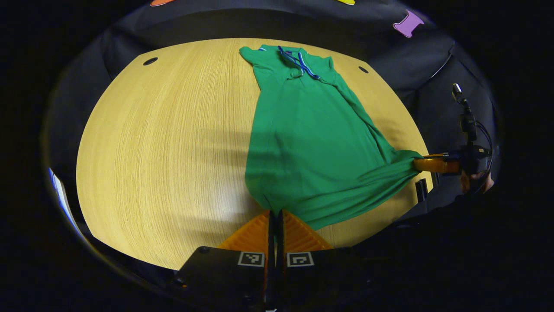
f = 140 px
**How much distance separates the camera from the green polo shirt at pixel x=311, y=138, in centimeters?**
18.1

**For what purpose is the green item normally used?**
Being worn as clothing

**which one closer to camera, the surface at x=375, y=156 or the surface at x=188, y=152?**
surface at x=188, y=152

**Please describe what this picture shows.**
A fisheye view shows a green shirt with a blue-trimmed collar lying on a wooden table, with its fabric being pulled towards a gripper on the right while another orange-fingered gripper appears at the bottom.

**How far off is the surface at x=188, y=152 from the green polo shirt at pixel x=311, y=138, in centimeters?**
16.7

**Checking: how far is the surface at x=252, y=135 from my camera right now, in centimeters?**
16.7

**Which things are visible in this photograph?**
A green shirt, a light wooden table, orange gripper fingers with black-and-white markers, and another gripper at the right are visible.

